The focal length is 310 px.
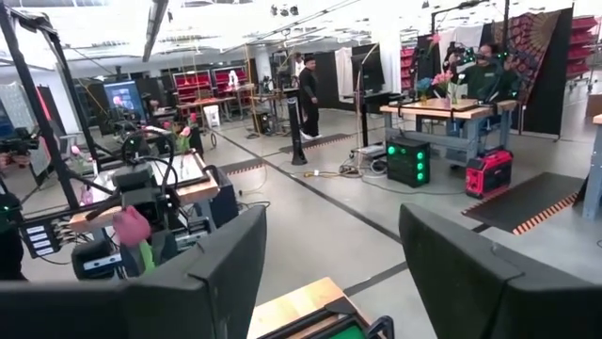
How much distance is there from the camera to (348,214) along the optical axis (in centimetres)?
302.3

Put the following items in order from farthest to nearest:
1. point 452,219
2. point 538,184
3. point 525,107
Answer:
point 525,107 → point 538,184 → point 452,219

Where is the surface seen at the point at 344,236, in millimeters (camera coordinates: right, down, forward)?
(387, 603, 2639)

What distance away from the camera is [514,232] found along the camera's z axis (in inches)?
93.35

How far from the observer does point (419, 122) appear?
3.586 meters

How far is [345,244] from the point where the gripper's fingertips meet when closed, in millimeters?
2523

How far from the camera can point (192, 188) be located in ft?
5.984

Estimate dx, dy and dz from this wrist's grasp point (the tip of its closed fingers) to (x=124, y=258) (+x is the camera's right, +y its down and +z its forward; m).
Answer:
(-0.256, 0.110, 0.316)

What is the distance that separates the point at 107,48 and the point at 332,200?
3.976 m

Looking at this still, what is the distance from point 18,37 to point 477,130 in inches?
137.29

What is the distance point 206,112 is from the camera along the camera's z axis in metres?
5.379

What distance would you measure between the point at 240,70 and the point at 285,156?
171.8 cm

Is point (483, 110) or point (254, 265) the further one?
point (483, 110)

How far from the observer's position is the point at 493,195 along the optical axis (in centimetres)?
295.5

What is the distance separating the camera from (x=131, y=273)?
0.423 metres

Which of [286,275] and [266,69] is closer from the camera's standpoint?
[286,275]

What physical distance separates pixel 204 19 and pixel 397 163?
3.719m

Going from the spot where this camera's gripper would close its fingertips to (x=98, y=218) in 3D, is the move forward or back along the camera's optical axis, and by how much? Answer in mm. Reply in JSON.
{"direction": "forward", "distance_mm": 1523}

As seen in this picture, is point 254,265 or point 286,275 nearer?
point 254,265

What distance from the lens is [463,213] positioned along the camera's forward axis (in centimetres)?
274.4

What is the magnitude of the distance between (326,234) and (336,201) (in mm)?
658

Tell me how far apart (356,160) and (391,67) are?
1383 mm

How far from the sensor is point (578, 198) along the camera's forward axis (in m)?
2.668

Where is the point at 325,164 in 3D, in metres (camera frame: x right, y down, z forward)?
(0.380, -0.037, 4.480)

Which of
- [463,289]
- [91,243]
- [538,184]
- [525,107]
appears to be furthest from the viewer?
[525,107]

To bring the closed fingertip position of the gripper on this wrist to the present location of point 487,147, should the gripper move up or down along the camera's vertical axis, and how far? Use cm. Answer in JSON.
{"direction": "up", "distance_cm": 21.3}

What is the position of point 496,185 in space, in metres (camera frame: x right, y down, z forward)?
(1.913, 0.178, 2.958)
